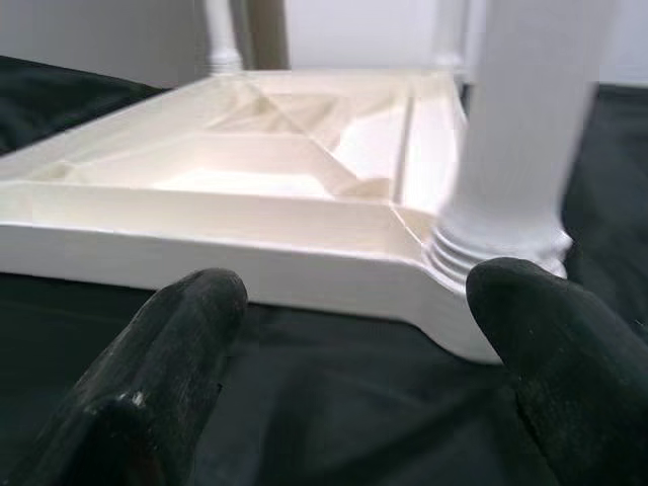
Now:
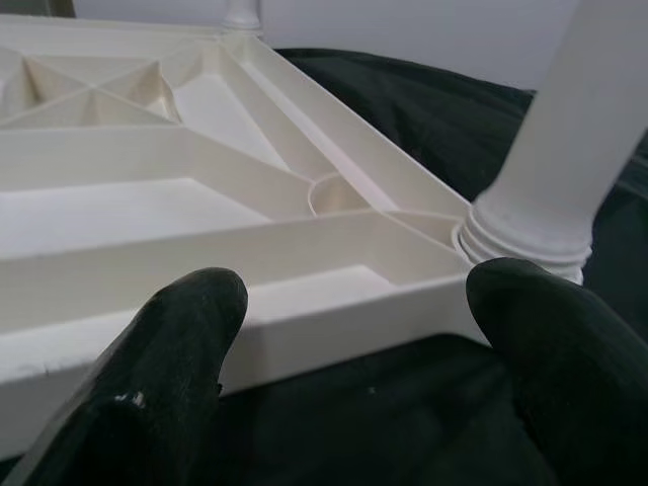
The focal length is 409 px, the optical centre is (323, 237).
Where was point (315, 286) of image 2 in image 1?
hidden
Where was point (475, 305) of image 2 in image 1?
on the gripper
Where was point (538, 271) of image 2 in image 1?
on the gripper
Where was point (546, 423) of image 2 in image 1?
on the gripper
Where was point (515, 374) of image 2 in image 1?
on the gripper
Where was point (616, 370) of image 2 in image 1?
on the gripper
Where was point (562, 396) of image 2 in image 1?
on the gripper
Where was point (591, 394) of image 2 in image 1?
on the gripper
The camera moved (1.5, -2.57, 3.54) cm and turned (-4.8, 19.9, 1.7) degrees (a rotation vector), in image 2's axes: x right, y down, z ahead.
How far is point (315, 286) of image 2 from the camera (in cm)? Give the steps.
In image 1: hidden, so can't triangulate
Depth ≈ 15.8 cm
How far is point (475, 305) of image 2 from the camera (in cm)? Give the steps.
In image 1: it moves with the camera, so can't triangulate
Depth ≈ 9.6 cm
